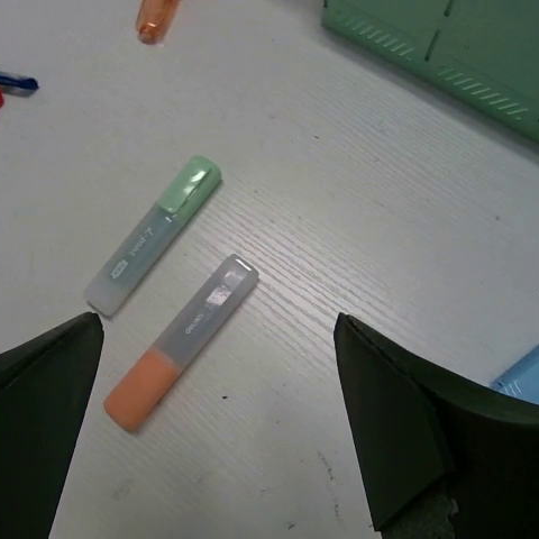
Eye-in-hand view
Which side of the image would the green rack located at column 517, row 58 move toward on its way to the orange highlighter located at column 160, row 367, the left or the right?
left
State whether the green rack located at column 517, row 58 lies to the right or left of the green highlighter located at column 194, row 184 as seen in the image.
right
Which way, up or down in the image, would the green rack located at column 517, row 58 have to slide to end up at the orange highlighter located at column 160, row 367?
down
If the gripper were moved 76 millimeters forward, would its fingertips pass beyond the orange highlighter located at column 160, row 367?
Yes
